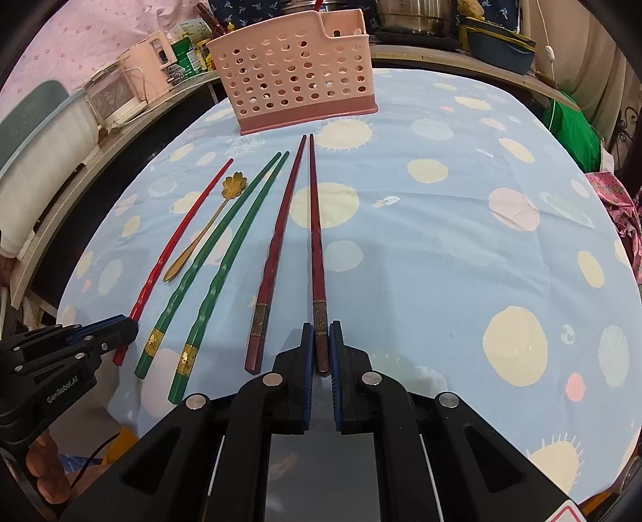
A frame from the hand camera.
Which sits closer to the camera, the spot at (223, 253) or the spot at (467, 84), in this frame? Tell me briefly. The spot at (223, 253) is closer.
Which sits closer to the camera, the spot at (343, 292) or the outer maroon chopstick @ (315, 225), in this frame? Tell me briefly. The spot at (343, 292) is closer.
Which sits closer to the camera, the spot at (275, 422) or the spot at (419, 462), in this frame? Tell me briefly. The spot at (419, 462) is closer.
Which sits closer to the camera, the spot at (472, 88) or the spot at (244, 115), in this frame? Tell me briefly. The spot at (244, 115) is closer.
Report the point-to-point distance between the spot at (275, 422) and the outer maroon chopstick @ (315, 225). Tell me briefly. About 5.1in apart.
